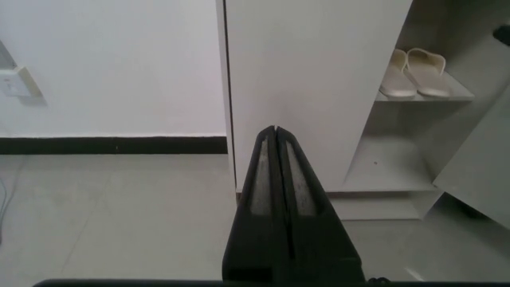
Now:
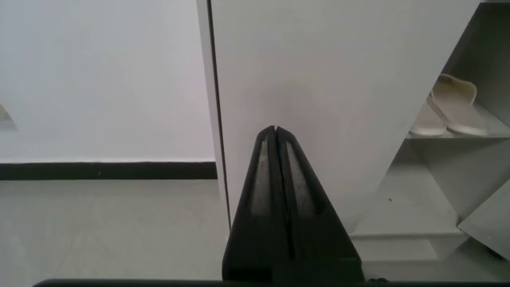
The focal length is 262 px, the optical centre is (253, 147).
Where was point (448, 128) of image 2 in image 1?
[418, 91]
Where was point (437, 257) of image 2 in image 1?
[417, 214]
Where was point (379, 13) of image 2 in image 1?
out of view
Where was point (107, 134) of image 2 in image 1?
[126, 109]
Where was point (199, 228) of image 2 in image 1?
[208, 193]
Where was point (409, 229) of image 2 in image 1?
[391, 185]
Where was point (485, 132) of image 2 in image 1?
[448, 94]
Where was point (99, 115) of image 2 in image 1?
[120, 91]
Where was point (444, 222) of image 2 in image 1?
[420, 179]
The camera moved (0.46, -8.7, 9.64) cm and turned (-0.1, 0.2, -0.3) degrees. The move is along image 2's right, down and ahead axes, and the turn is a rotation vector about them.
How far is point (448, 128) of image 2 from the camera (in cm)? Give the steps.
Match in image 1: (418, 91)
Lens distortion: small
Without the rotation = (418, 91) rotated by (0.1, -0.2, 0.3) degrees = (417, 92)
Parallax in y = 92 − 128 = -36 px
Pixels from centre = 92 − 147 = -55 px
Depth = (focal length × move down − pixels from centre × move ahead) / parallax = (262 × (-8.7) − (-55) × 9.64) / (-36) = (-2279.4 − (-530.2)) / (-36) = -1749.2 / (-36) = 48.6 cm
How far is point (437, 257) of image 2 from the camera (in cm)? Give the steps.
Match in image 1: (417, 214)
Lens distortion: small
Without the rotation = (417, 214) rotated by (0.1, -0.2, 0.3) degrees = (415, 214)
Parallax in y = 214 − 257 = -43 px
Pixels from centre = 214 − 147 = 67 px
Depth = (focal length × move down − pixels from centre × move ahead) / parallax = (262 × (-8.7) − 67 × 9.64) / (-43) = (-2279.4 − 645.88) / (-43) = -2925.28 / (-43) = 68.0 cm
